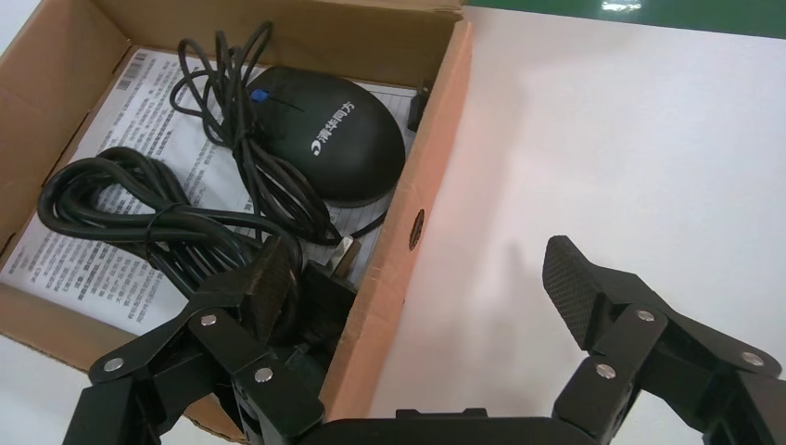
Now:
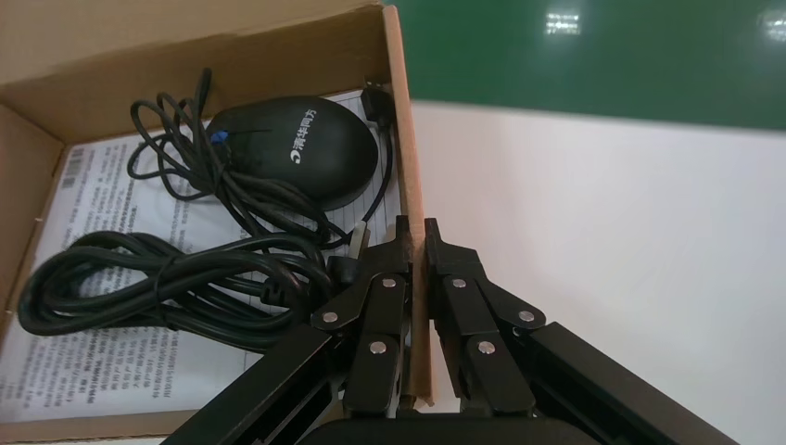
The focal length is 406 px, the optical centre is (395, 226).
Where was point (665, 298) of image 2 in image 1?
out of view
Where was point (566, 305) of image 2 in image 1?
[742, 248]
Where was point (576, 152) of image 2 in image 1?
[764, 62]
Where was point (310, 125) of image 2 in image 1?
moved
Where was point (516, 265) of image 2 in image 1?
[677, 195]
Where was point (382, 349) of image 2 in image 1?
on the gripper
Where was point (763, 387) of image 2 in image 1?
out of view
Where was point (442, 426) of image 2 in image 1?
on the gripper
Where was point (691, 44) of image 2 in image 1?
out of view
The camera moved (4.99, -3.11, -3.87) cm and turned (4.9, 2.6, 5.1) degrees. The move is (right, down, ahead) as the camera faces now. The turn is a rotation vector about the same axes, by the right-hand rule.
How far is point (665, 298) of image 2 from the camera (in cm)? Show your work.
In image 1: out of view, so can't triangulate
Depth by eye ≈ 21.0 cm
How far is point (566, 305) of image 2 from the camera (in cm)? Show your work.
In image 1: (742, 248)
Lens distortion: small
Without the rotation = (742, 248) rotated by (-4.9, -2.6, -5.1) degrees = (715, 252)
Disparity in x = 715 − 566 = 149 px
Pixels from centre = 715 − 395 = 320 px
Depth = (focal length × move right − pixels from centre × move ahead) ÷ disparity = (406 × 4.99 − 320 × (-3.87)) ÷ 149 = (2025.94 − (-1238.4)) ÷ 149 = 3264.34 ÷ 149 = 21.9 cm
